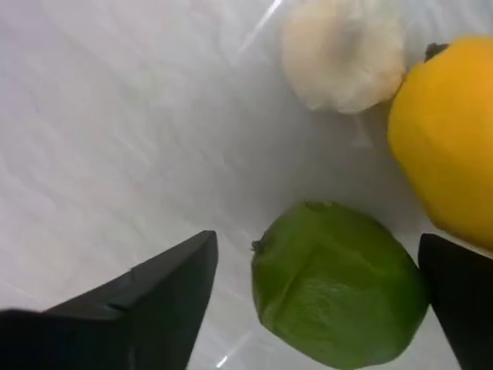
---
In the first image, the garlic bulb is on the right.
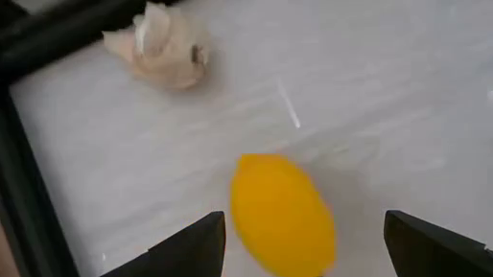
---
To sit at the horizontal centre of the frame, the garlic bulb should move right.
